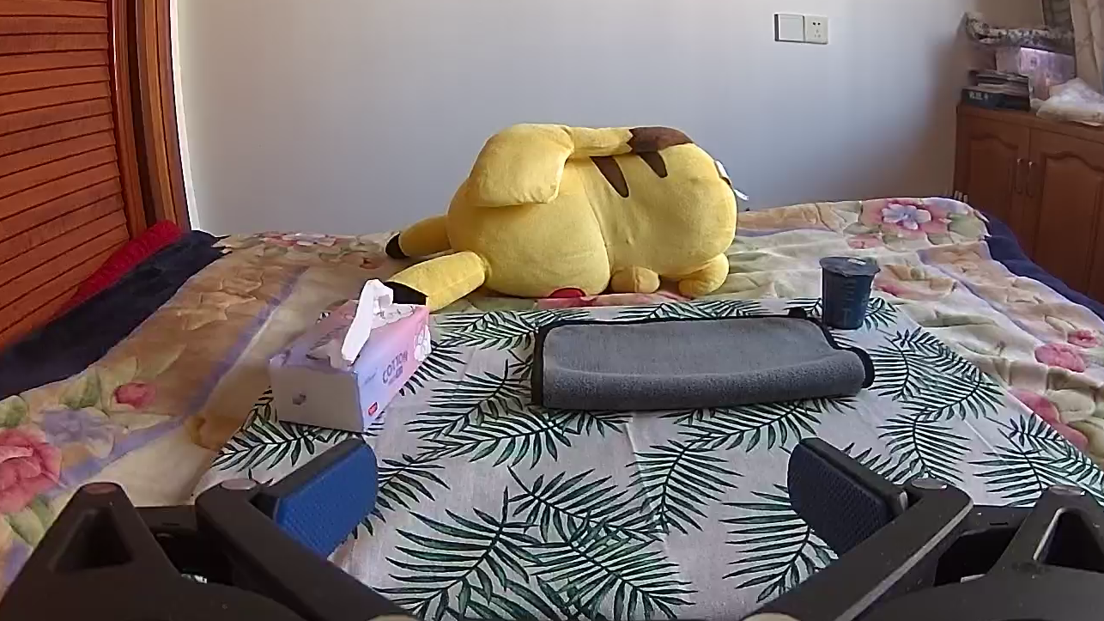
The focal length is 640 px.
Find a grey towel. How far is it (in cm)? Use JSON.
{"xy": [702, 362], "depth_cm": 55.8}
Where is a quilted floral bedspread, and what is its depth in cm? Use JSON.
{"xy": [149, 416], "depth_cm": 47.9}
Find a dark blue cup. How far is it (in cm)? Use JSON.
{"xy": [846, 284], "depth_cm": 63.8}
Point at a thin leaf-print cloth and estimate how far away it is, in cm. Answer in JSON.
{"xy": [512, 509], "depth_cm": 38.7}
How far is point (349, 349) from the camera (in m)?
0.458
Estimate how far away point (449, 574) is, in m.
0.326
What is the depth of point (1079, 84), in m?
1.335
